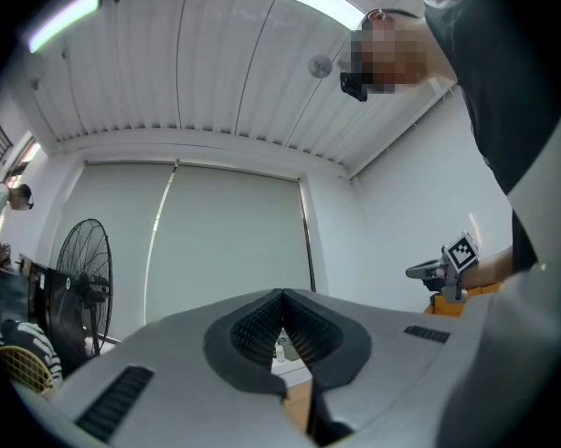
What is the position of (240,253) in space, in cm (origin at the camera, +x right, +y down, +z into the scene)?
(-39.0, 28.8, 131.3)

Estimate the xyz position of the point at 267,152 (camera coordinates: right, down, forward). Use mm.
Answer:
(-167, -901, 1626)

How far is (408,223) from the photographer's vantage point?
54.03 inches

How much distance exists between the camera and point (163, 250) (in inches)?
40.41

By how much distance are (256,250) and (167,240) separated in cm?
86.9

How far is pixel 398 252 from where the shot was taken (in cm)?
145.6

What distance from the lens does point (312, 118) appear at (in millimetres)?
1387

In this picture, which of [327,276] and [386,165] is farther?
[386,165]

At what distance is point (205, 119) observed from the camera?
4.083 feet

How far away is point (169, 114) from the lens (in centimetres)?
104.6

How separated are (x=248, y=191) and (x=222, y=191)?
0.312 meters

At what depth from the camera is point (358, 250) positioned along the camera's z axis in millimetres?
1648

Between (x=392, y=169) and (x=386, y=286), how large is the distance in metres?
1.659

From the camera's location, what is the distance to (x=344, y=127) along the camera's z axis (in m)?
1.496

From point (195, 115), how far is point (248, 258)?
1691 mm

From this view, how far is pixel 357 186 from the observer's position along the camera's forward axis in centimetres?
212.7

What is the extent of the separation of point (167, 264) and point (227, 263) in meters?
0.548

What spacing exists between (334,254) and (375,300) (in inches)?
36.15

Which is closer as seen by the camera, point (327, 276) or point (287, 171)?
point (327, 276)

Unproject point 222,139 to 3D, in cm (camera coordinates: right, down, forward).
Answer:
(-70.2, -103.2, 144.9)
